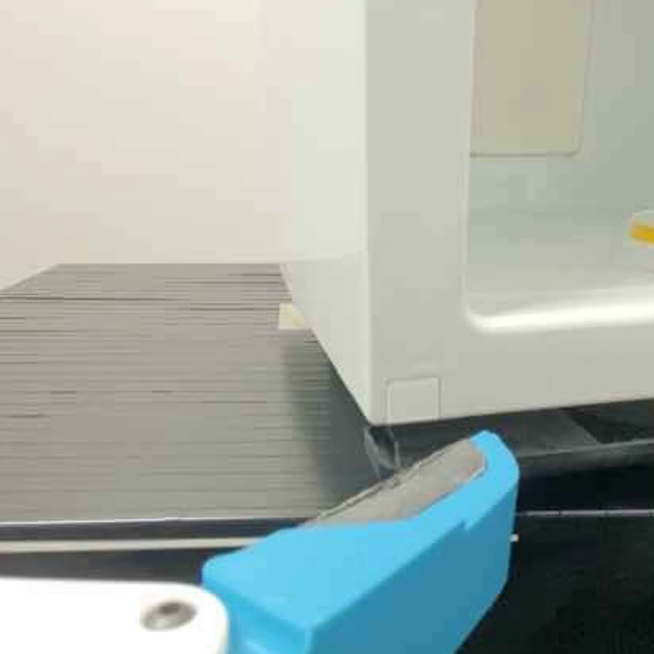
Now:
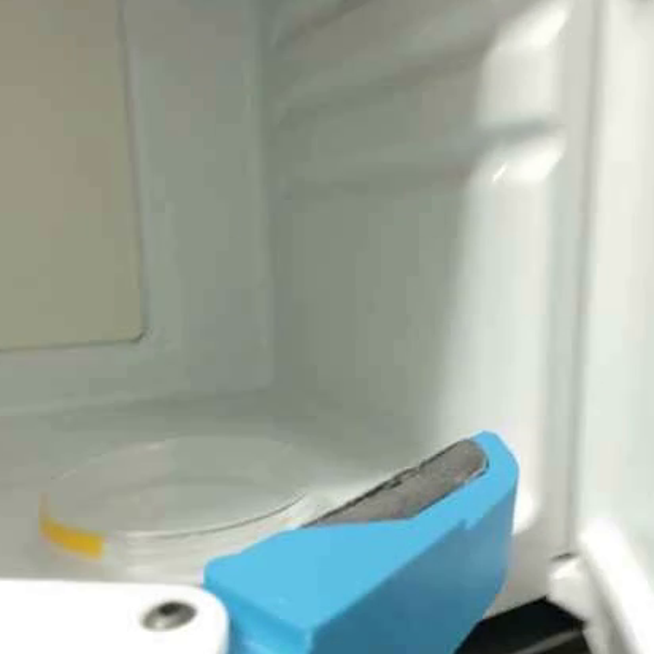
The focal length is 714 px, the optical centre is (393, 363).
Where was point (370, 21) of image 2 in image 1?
out of view
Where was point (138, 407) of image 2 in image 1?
[571, 210]
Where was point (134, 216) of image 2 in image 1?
[589, 39]
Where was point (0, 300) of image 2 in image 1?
[480, 111]
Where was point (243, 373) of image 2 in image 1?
out of view
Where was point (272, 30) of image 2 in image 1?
out of view
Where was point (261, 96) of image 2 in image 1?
out of view
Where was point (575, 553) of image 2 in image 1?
out of view
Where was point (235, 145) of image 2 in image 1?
out of view
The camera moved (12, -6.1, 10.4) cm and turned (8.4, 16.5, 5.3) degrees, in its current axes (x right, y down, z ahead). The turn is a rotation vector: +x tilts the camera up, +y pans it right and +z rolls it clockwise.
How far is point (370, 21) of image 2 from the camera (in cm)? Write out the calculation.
In image 1: out of view, so can't triangulate
Depth by eye ≈ 33.2 cm
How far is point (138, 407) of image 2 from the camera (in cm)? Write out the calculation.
In image 1: (571, 210)
Lens distortion: small
Without the rotation = (571, 210) rotated by (-8.4, -16.5, -5.3) degrees = (351, 314)
Disparity in x = 351 - 138 = 213 px
Pixels from centre = 351 - 393 = -42 px
Depth = (focal length * move right - pixels from centre * move ahead) / disparity = (714 * 12 - (-42) * 10.4) / 213 = (8568 - (-436.8)) / 213 = 9004.8 / 213 = 42.3 cm
